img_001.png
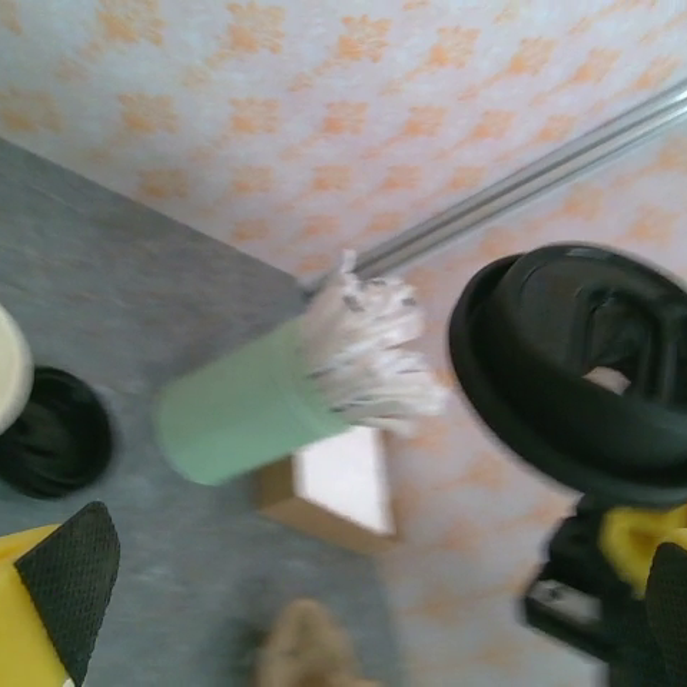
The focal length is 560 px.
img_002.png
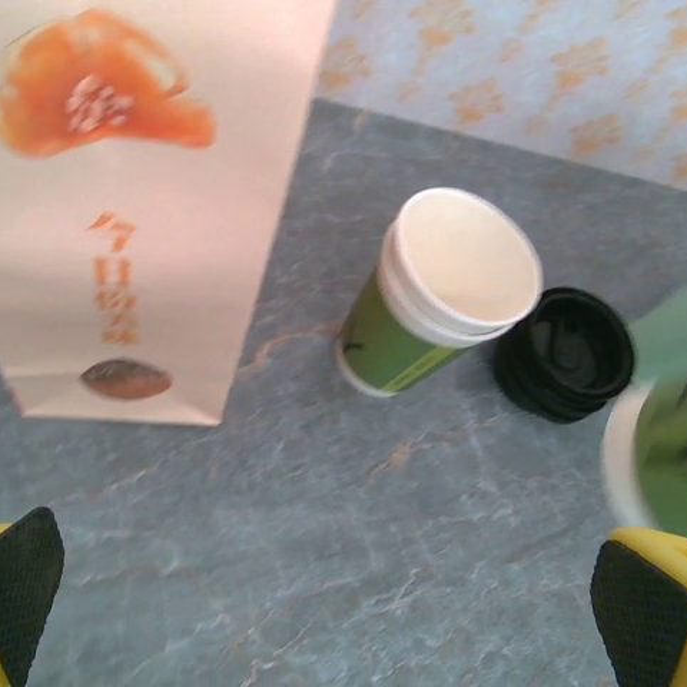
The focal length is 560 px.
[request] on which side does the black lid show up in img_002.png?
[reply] right
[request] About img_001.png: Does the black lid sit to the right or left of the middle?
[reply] left
